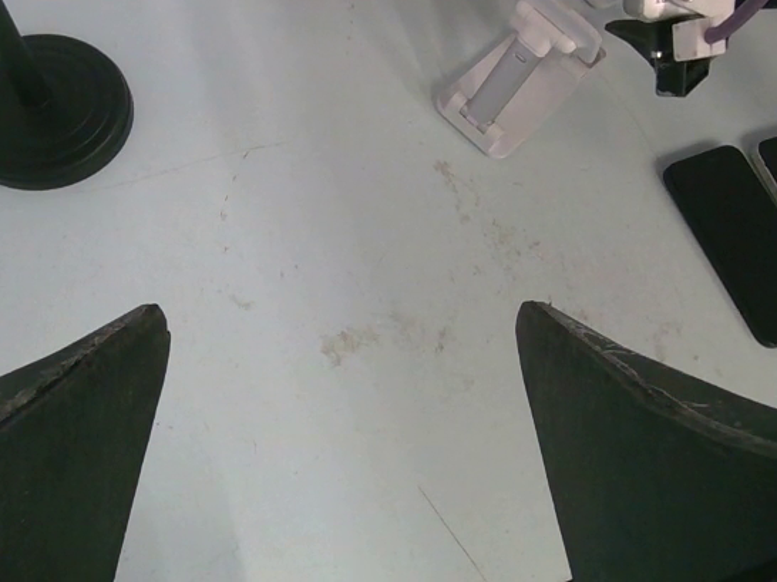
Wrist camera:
- the white folding stand at pixel x=498, y=104 horizontal side vs hand: right
- fingertip closer (the phone at pixel x=746, y=236 or the black stand at pixel x=41, y=97): black stand
- forward reach from the jaw tips to the white folding stand at pixel x=498, y=104 (cm): 25.3
